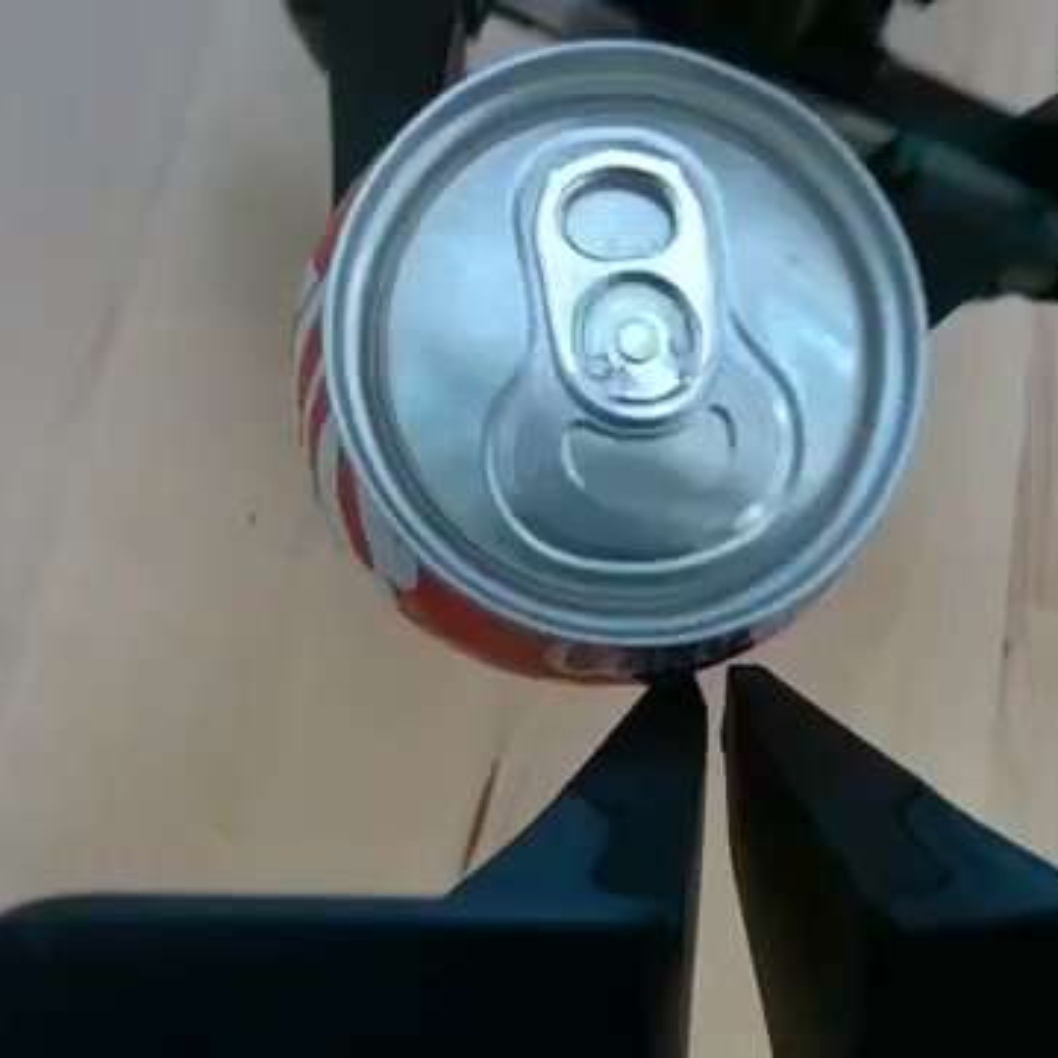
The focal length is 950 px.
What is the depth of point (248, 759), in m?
0.20
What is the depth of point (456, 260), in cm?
10.6
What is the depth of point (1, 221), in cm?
19.8
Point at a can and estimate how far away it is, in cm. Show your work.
Location: (612, 327)
Endpoints: (390, 144), (828, 583)
Size in pixels = √((828 − 390)² + (583 − 144)²) = 620 px
Real size ≈ 6.8 cm
Depth = focal length × real size / size in pixels = 950 × 6.8 / 620 = 10.4 cm
